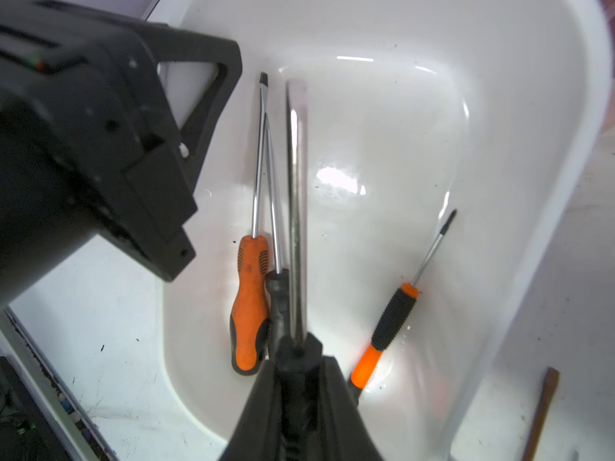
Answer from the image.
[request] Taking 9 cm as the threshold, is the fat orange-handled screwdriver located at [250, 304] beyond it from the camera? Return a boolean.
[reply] true
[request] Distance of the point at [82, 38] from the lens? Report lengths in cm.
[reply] 5.8
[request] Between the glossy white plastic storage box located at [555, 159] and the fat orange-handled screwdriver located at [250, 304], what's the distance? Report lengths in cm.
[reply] 16.8
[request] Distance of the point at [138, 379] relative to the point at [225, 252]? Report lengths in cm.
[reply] 16.6
